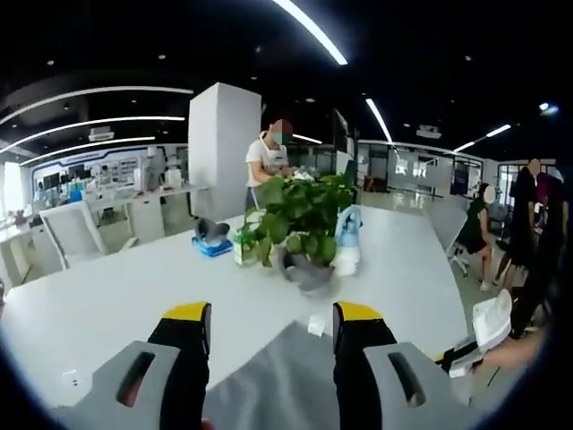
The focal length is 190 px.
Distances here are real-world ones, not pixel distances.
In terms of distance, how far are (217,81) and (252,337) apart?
3749mm

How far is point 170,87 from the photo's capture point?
2.630 meters

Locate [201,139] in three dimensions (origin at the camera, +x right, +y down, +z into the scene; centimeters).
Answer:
(-142.1, -144.1, 308.2)

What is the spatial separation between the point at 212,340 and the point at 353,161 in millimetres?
1727

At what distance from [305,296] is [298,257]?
12.2 centimetres

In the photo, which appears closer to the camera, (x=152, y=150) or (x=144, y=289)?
(x=144, y=289)

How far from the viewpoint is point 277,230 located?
1.702ft

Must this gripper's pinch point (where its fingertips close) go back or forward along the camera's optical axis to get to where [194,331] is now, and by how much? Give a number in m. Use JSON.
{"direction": "back", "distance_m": 0.050}

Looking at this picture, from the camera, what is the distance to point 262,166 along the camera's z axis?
4.664 ft

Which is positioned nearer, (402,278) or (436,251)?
(402,278)

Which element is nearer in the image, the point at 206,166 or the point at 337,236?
the point at 337,236

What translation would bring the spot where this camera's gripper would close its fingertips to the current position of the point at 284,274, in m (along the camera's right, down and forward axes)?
(0.017, 0.113, 0.406)

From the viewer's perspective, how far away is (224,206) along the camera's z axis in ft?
10.374

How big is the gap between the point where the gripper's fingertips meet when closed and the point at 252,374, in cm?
24.4

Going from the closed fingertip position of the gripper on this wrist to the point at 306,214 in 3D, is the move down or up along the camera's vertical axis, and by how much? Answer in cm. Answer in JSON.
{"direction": "up", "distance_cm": 5.9}

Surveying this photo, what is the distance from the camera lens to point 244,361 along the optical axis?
0.263 meters

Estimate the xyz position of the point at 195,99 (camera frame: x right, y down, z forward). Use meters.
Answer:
(-1.722, -2.428, 3.092)

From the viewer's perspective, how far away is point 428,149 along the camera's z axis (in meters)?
4.375

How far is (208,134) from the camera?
2.939m

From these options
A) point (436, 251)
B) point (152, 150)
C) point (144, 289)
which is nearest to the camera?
point (144, 289)

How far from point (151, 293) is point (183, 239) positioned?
41.2cm

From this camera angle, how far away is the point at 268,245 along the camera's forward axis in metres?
0.532

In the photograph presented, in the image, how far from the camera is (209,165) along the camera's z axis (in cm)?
301.5

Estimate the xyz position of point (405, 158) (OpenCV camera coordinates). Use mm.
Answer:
(4096, -1936, 4962)

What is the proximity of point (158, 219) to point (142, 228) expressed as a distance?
10.24 inches

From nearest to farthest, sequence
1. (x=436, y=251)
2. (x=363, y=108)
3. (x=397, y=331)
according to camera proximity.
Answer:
(x=397, y=331) → (x=436, y=251) → (x=363, y=108)

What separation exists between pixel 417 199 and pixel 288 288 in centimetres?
617.0
